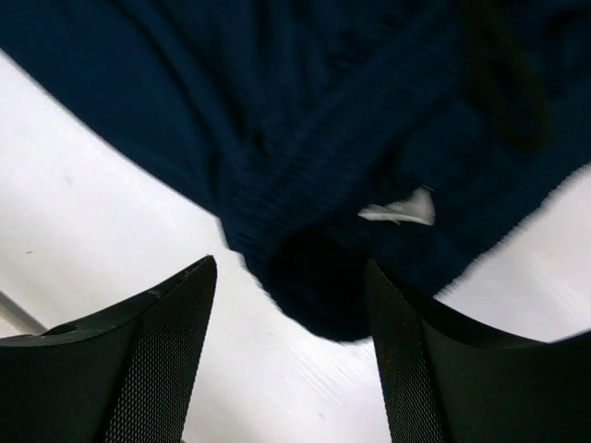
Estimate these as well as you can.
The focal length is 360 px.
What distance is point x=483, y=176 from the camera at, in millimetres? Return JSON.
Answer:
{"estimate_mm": 176}
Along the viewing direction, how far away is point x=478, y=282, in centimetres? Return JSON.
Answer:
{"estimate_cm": 22.2}
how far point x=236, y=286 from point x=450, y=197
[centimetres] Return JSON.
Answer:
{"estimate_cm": 15.0}
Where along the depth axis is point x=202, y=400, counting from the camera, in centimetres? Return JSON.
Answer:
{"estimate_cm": 29.3}
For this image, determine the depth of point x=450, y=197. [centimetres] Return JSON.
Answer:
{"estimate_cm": 18.2}
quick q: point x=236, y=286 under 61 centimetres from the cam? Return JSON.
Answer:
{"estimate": true}
